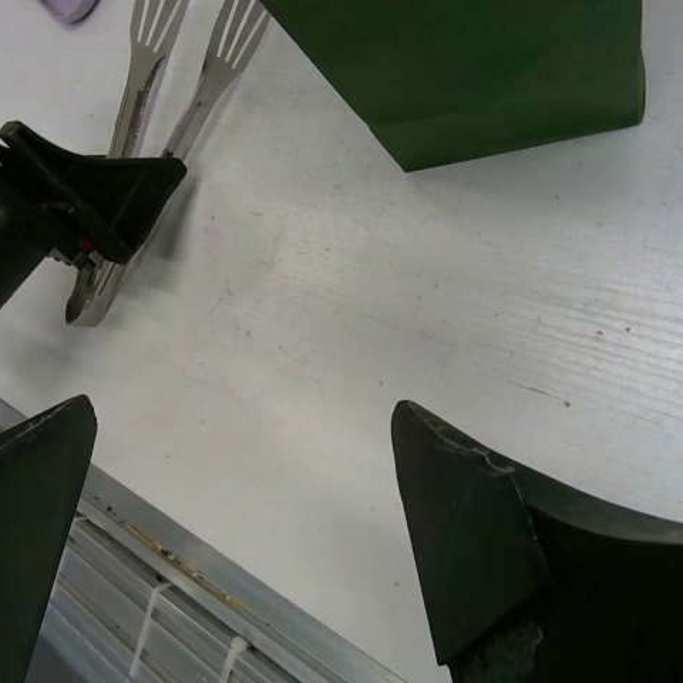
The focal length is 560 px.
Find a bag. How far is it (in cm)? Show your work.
Location: (453, 81)
Opposite edges: (333, 85), (645, 85)
Span in pixels = 645 - 333 = 312 px
True span ≈ 12.7 cm
Distance = focal length × true span / span in pixels = 560 × 12.7 / 312 = 22.8 cm
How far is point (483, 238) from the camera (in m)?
0.282
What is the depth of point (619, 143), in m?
0.253
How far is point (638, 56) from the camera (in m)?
0.206
